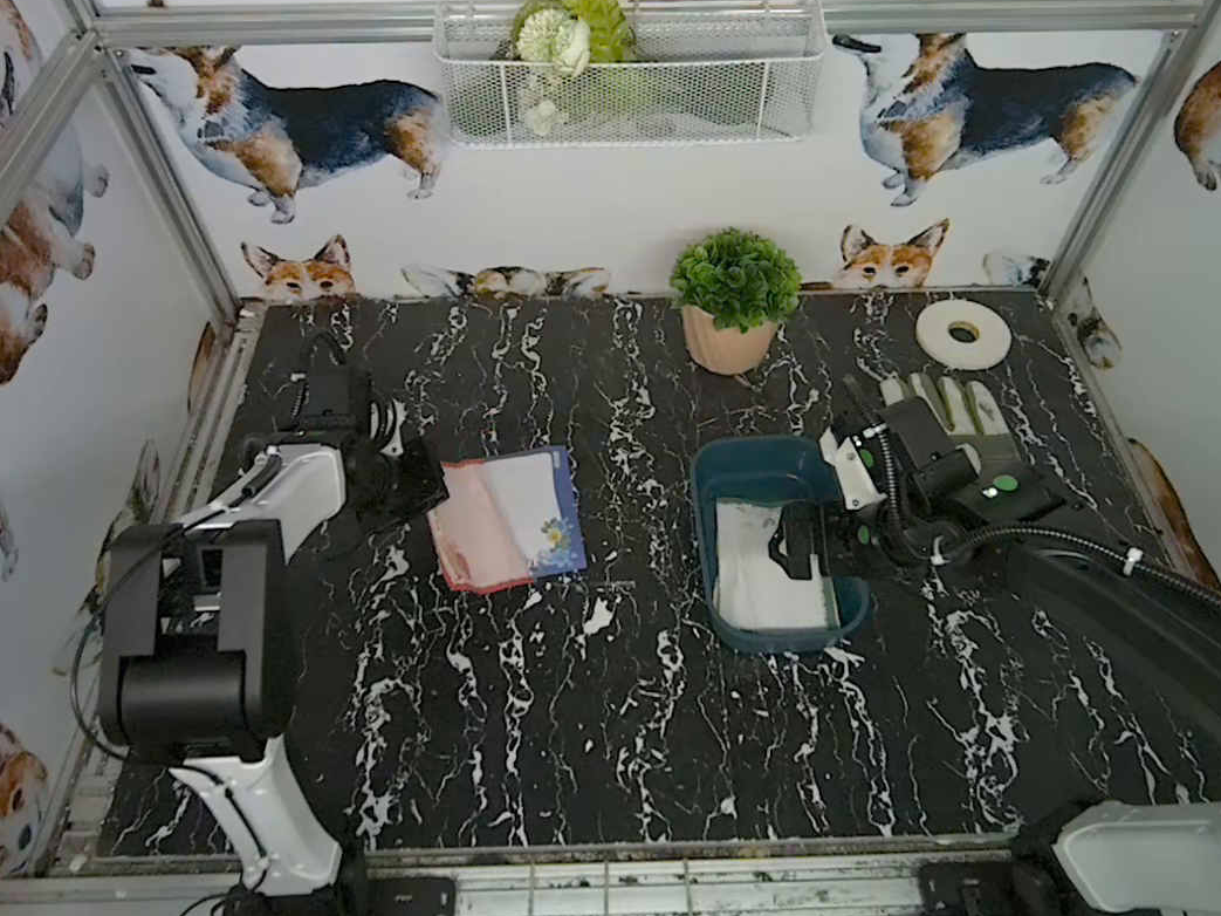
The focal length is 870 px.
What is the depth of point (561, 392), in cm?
113.4
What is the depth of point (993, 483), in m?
0.602
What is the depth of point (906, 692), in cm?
88.3
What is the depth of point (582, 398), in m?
1.133
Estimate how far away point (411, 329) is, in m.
1.216
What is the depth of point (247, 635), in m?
0.495
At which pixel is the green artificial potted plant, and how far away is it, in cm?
(740, 279), 101.8 cm
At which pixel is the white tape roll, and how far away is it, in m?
(954, 335), 1.182 m
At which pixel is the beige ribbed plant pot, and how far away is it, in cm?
(715, 347), 109.9 cm
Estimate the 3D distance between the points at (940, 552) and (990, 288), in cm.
79.7
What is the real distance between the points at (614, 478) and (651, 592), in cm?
15.2
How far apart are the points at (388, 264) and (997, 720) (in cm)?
93.1
